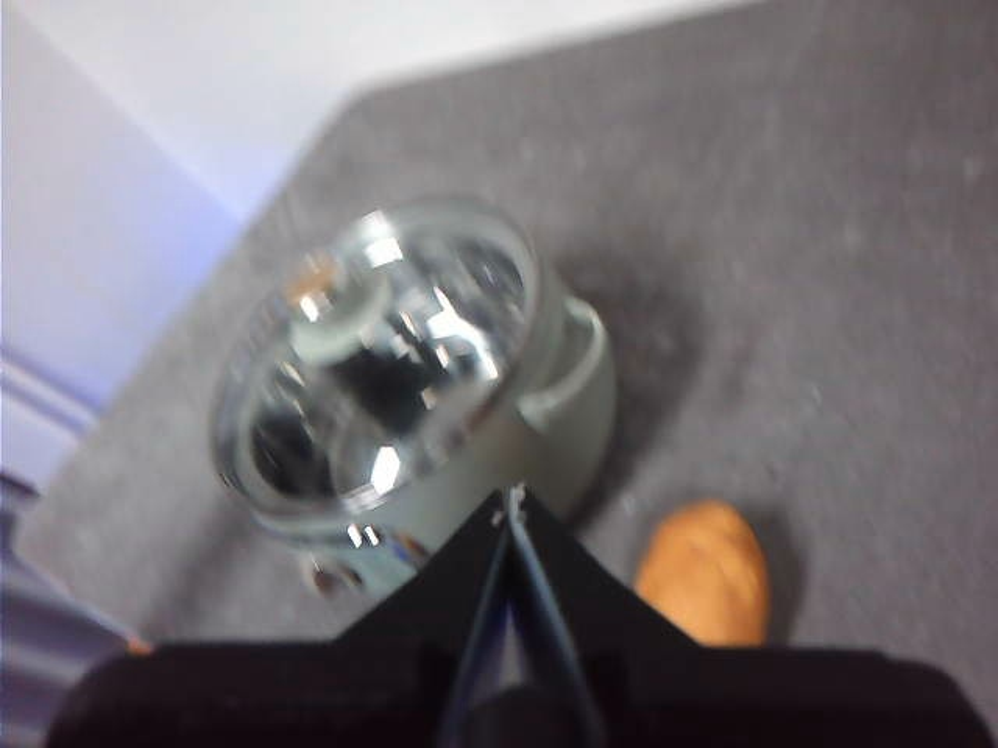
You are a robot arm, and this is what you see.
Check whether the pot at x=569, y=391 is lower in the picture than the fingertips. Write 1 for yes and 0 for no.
0
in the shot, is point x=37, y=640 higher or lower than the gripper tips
lower
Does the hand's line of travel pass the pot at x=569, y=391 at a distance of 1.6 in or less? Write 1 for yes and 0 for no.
0
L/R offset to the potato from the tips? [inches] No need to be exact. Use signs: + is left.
-4
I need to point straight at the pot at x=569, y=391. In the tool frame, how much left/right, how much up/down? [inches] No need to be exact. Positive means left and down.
-1, 3
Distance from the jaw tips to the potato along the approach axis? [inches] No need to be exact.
7
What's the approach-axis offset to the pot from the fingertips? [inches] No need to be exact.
9
